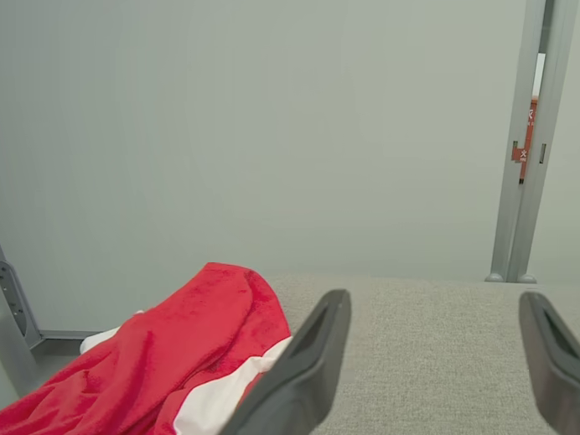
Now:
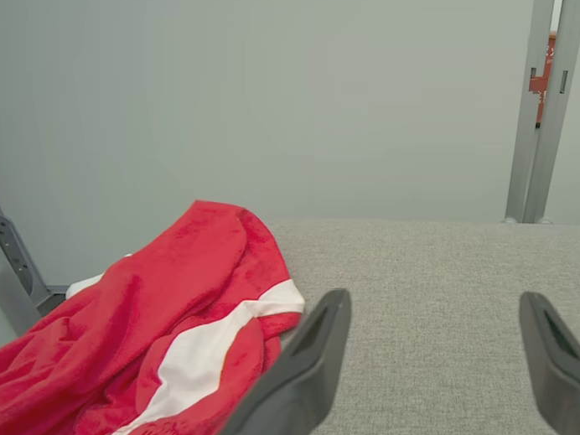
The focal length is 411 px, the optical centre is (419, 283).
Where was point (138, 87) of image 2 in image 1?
[150, 148]
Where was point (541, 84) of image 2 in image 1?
[522, 154]
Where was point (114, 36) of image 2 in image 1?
[132, 102]
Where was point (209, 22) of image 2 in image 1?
[221, 93]
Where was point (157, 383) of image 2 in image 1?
[172, 434]
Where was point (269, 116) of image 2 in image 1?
[272, 177]
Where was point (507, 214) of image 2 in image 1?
[492, 272]
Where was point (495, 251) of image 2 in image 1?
[478, 311]
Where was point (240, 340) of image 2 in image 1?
[248, 395]
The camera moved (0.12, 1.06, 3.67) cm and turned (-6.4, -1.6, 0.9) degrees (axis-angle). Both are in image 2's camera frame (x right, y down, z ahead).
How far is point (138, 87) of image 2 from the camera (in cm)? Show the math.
In image 1: (150, 148)
Lens distortion: too large to triangulate
Depth by eye ≈ 64.2 cm
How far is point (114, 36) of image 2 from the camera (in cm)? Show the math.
In image 1: (132, 102)
Lens distortion: too large to triangulate
Depth by eye ≈ 60.3 cm
